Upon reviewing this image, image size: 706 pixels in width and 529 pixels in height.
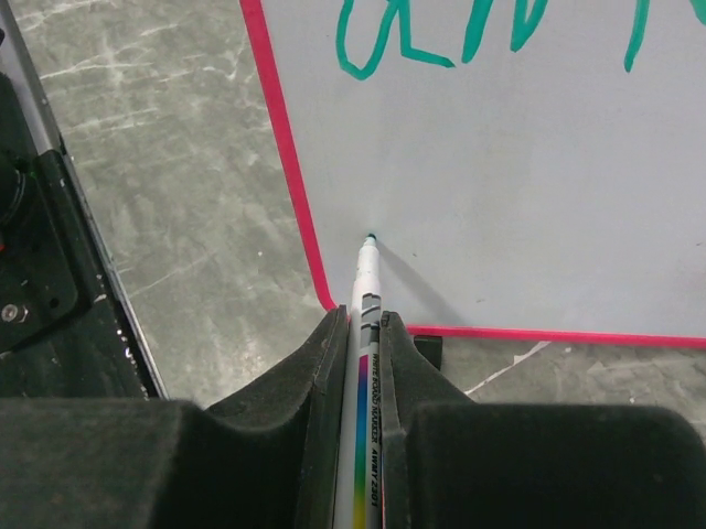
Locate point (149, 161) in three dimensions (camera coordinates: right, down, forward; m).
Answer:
(-0.129, -0.065, 0.310)

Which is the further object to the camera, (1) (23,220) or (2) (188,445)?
(1) (23,220)

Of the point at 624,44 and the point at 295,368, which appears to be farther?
the point at 624,44

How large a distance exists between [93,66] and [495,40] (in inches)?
12.26

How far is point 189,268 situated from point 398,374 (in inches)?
8.63

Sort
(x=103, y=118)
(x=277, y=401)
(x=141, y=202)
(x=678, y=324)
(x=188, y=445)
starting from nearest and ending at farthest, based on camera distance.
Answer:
1. (x=188, y=445)
2. (x=277, y=401)
3. (x=678, y=324)
4. (x=141, y=202)
5. (x=103, y=118)

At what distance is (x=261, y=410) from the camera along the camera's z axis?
0.07 m

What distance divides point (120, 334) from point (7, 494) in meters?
0.27

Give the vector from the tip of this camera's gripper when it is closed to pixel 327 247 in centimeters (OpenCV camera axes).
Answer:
(-1.5, -2.5, 5.5)

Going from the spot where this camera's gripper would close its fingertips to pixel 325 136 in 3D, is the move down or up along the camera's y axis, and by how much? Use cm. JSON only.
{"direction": "up", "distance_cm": 6.3}

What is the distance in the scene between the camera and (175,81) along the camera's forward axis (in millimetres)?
323

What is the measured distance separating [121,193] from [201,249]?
0.229 ft

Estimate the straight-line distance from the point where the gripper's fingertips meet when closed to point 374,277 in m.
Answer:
0.02

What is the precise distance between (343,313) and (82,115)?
0.28 meters

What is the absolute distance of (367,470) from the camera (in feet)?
0.30

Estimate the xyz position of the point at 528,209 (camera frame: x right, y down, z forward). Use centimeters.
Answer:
(6.5, -2.0, 17.3)

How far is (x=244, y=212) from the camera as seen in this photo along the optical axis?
11.32 inches

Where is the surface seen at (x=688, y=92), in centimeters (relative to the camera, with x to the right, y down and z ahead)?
(9.9, -5.1, 13.3)

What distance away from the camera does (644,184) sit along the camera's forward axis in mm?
157

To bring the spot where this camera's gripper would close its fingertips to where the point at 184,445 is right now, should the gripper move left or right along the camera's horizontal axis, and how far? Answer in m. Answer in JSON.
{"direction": "left", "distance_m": 0.017}

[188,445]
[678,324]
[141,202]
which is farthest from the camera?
[141,202]

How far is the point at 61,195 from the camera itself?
31.3 cm

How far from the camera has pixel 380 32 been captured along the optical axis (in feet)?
0.46

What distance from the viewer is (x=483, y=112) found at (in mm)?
150

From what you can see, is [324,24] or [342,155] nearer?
[324,24]

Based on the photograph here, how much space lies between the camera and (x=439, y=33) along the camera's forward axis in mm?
136

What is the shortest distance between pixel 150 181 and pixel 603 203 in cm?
26.0
